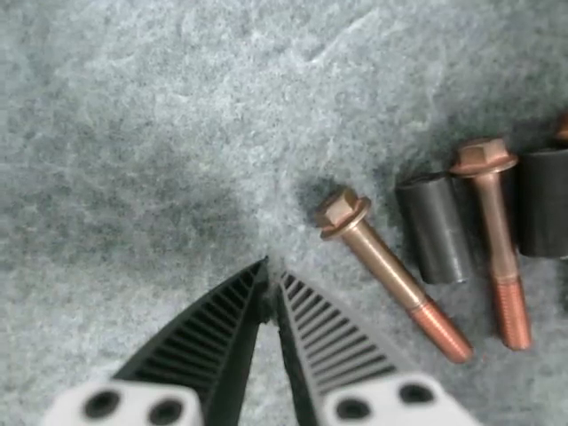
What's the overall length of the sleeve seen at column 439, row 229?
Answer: 3.6cm
